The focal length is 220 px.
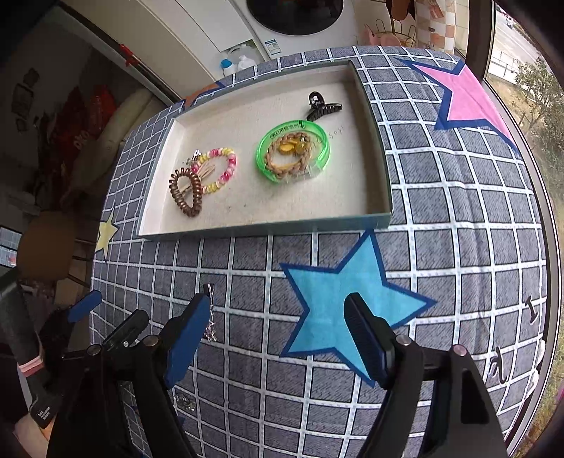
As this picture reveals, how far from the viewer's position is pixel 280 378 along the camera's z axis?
0.171 m

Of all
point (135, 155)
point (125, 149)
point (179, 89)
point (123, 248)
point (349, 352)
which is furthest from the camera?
point (179, 89)

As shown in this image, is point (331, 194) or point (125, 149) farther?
point (125, 149)

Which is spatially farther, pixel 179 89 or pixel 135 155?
pixel 179 89

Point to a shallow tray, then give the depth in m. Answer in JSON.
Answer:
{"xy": [267, 227], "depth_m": 0.179}

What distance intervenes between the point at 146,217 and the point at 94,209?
1.733 metres

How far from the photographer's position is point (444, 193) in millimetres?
150

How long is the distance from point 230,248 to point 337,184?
0.125 metres

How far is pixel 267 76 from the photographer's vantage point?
229 millimetres

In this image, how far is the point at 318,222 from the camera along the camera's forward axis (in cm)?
16.2

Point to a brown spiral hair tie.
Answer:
[186,194]

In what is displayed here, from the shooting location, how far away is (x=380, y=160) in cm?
16.2

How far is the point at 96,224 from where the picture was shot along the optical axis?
4.406 feet

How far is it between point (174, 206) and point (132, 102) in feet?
3.758

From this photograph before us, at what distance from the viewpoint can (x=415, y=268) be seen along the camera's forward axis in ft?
0.495

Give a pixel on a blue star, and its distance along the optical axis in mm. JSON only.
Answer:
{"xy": [326, 299], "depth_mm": 174}

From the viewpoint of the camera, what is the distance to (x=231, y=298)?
0.208 metres

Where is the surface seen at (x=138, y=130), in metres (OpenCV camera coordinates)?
(-0.351, -0.281, 0.419)

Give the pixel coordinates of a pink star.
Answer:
[465,92]

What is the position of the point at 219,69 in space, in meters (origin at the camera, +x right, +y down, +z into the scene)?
(-0.334, -0.998, 0.945)

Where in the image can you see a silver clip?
[211,313]

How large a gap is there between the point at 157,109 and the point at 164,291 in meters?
1.327

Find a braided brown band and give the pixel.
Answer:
[289, 158]
